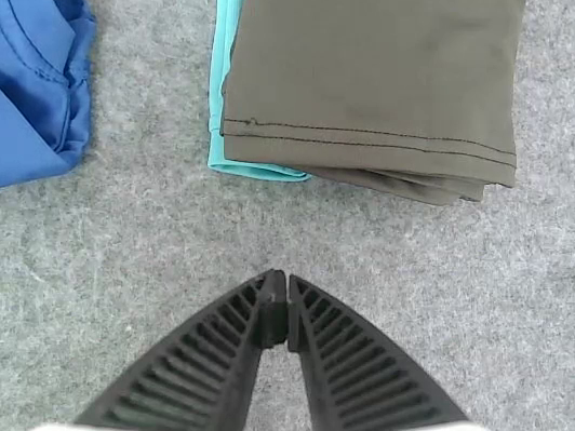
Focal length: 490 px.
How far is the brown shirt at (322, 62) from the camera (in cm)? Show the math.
Real span ≈ 16.1 cm
Edge pixels: (212, 54), (514, 78)
Span in the image = √((514 - 212)² + (78 - 54)²) = 303 px
Depth = focal length · real span / span in the image = 490 · 16.1 / 303 = 26.0 cm
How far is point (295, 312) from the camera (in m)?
0.12
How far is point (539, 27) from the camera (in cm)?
31.8
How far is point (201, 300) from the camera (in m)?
0.25
